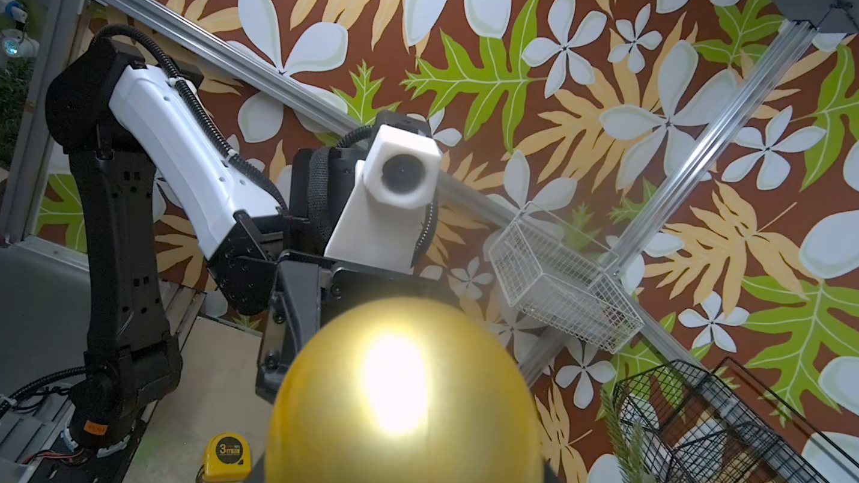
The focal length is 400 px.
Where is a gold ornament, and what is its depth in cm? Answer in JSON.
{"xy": [405, 463], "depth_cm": 6.4}
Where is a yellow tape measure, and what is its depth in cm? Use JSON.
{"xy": [228, 450], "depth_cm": 52.9}
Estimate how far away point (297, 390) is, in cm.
7.5
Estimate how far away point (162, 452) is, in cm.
50.6
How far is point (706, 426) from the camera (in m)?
0.625
